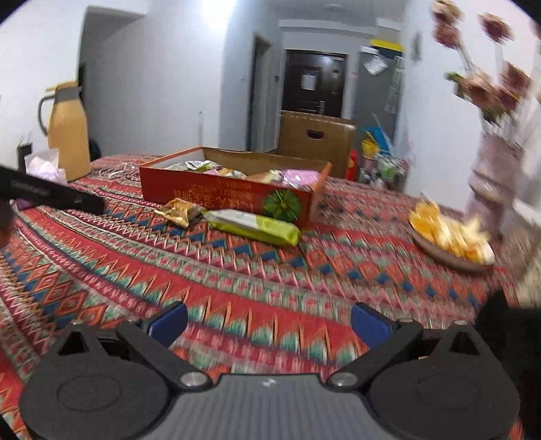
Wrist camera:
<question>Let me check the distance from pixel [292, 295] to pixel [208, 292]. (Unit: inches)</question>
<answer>approx. 3.5in</answer>
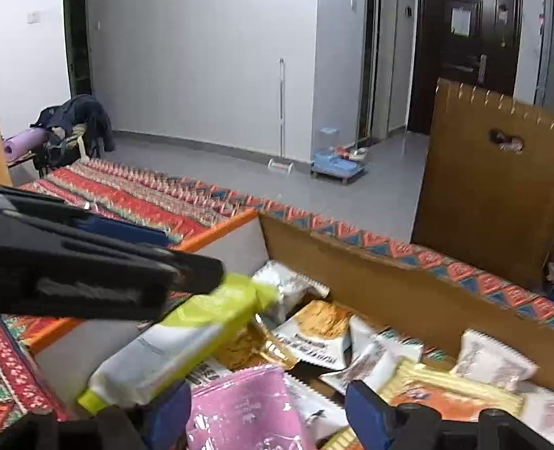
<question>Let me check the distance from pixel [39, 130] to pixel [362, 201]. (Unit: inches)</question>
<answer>approx. 80.0in</answer>
